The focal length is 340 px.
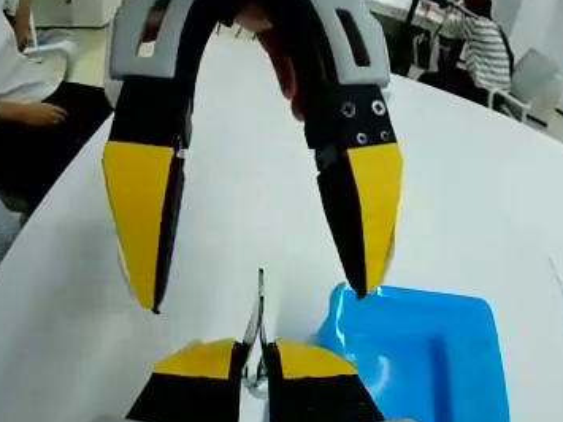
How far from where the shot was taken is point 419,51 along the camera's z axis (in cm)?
195.9

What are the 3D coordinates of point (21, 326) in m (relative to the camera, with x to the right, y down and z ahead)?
(-0.174, 0.082, 0.168)

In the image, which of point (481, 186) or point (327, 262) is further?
point (481, 186)

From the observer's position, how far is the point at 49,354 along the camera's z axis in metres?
0.163

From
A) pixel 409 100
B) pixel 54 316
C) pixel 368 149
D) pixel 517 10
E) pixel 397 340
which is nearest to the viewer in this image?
pixel 368 149

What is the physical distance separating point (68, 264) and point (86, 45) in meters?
2.876

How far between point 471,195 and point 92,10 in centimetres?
343.9

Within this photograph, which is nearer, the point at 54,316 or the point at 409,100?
the point at 54,316

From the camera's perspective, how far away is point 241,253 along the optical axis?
10.12 inches

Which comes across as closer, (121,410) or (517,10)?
(121,410)

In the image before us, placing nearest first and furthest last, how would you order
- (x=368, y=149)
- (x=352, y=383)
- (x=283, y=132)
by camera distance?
(x=352, y=383)
(x=368, y=149)
(x=283, y=132)

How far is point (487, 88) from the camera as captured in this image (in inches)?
62.25

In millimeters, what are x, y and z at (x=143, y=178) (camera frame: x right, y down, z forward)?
(-40, -9, 91)

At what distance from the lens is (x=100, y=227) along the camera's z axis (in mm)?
241

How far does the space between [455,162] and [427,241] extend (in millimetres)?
190

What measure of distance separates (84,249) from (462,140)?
1.772ft

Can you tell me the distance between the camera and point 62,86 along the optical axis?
0.706 metres

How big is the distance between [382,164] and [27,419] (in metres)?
0.234

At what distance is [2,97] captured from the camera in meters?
0.554

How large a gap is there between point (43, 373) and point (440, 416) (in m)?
0.264

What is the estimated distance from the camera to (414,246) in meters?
0.300

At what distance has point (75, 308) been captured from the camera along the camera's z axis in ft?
0.627

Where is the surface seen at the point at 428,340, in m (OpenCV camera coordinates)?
(0.113, 0.099, 0.225)
